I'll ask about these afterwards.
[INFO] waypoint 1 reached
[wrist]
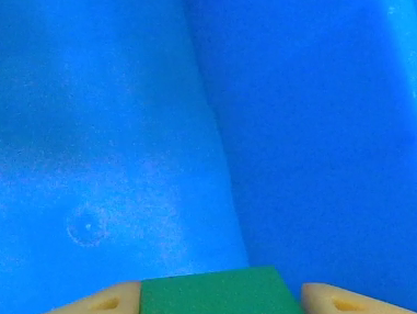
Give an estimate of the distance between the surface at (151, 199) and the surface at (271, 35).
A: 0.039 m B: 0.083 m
B
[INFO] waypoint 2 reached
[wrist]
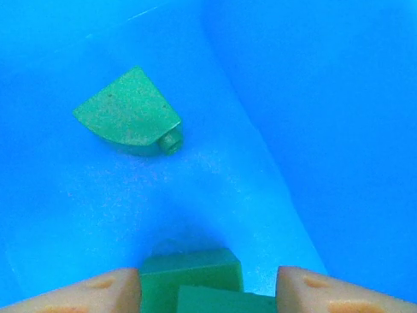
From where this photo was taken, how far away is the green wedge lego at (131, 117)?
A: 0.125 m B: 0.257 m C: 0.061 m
A
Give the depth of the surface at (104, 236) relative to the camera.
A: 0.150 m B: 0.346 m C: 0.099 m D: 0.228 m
A
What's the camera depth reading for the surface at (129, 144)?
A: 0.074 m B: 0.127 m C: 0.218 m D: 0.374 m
B
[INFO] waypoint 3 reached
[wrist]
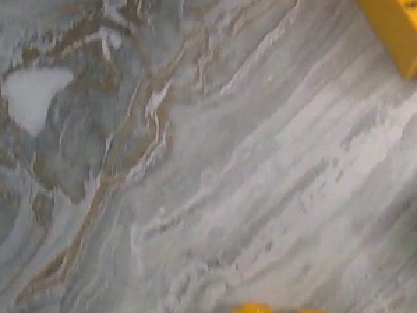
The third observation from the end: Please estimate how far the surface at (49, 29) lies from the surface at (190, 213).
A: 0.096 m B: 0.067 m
A
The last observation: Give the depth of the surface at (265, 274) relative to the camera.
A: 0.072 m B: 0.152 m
B
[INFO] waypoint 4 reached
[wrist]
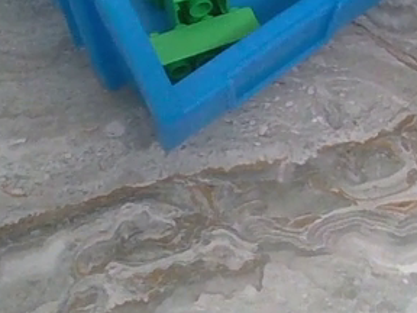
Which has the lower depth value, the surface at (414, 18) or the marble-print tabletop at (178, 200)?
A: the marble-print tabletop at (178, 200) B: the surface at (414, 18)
A
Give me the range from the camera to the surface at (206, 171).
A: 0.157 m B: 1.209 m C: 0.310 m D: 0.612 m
C
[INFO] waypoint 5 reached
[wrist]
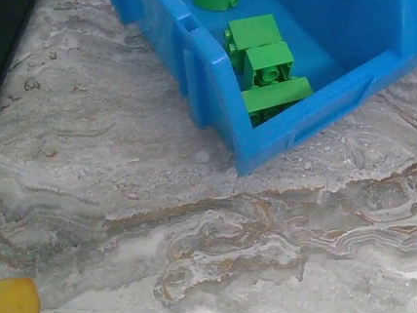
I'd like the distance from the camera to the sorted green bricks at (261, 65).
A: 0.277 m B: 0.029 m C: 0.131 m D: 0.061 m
A
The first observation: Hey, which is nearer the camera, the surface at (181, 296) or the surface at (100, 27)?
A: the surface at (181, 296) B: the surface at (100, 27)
A
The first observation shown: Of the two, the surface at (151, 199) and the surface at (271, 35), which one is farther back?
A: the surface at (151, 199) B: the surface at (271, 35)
A
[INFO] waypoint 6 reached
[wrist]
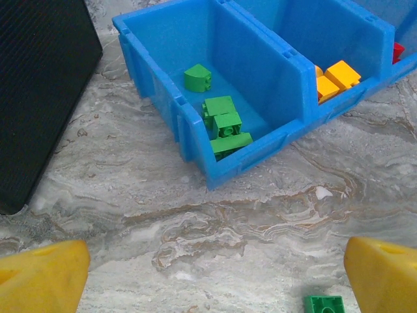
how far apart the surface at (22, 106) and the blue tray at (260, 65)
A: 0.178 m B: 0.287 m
B
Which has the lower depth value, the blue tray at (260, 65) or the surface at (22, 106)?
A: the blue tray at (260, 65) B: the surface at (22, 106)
B
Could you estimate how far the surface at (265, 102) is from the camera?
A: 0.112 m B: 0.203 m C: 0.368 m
C
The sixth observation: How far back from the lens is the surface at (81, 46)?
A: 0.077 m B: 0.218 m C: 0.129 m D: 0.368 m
D
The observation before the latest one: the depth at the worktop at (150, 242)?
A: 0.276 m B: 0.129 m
A
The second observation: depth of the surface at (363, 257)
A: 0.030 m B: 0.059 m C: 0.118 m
C
